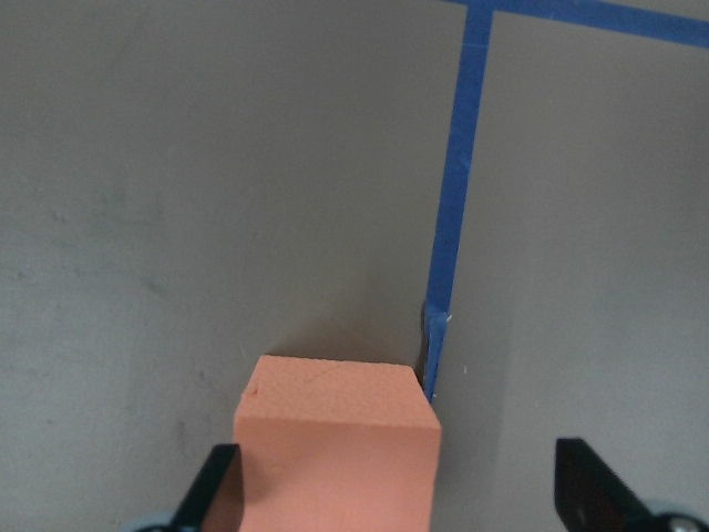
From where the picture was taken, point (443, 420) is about 0.20 meters away.
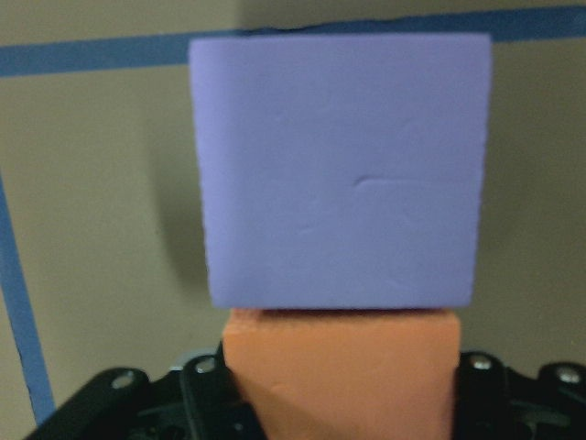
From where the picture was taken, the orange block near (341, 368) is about 0.10 meters away.
